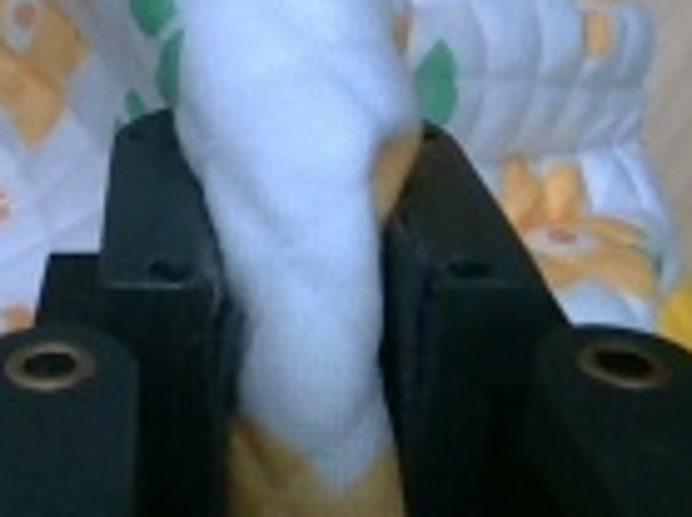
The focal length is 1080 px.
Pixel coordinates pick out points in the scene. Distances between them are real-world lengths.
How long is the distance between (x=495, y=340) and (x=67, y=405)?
3.2 centimetres

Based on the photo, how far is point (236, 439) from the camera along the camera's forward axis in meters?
0.088

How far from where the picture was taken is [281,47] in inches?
3.51

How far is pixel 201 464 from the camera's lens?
81 mm

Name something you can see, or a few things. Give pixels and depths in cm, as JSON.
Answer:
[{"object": "garment", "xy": [281, 62], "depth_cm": 8.9}]

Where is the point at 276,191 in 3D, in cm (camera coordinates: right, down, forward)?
(-0.6, -0.5, 8.7)

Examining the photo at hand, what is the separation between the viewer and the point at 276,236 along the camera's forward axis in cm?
8.6

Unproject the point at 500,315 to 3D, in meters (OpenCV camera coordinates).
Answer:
(0.011, 0.004, 0.082)

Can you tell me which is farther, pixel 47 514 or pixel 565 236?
pixel 565 236

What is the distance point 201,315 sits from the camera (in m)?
0.078

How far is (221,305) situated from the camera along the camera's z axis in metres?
0.083

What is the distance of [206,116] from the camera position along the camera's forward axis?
8.9 centimetres

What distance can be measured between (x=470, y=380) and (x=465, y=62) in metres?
0.057

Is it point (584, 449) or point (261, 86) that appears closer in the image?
point (584, 449)

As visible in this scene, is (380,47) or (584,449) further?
(380,47)

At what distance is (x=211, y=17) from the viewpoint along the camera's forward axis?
0.292ft

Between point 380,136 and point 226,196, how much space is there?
0.045 ft
